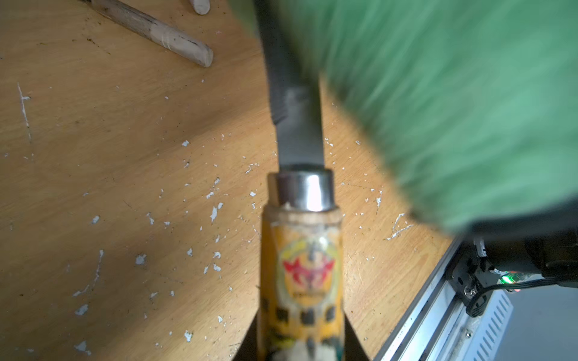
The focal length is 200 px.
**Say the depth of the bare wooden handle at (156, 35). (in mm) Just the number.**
235

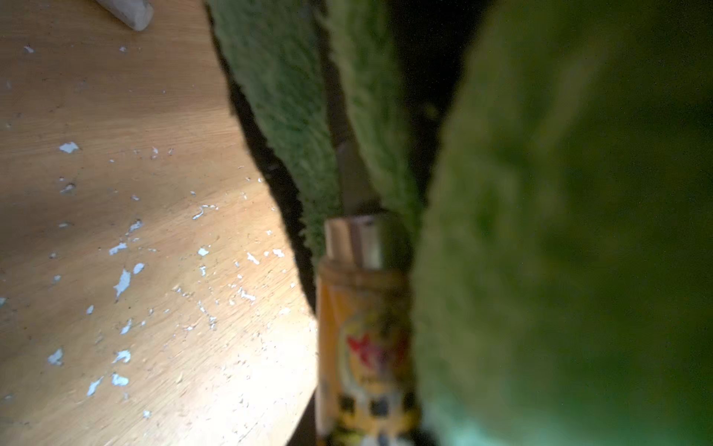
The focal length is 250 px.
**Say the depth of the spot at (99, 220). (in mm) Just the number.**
154

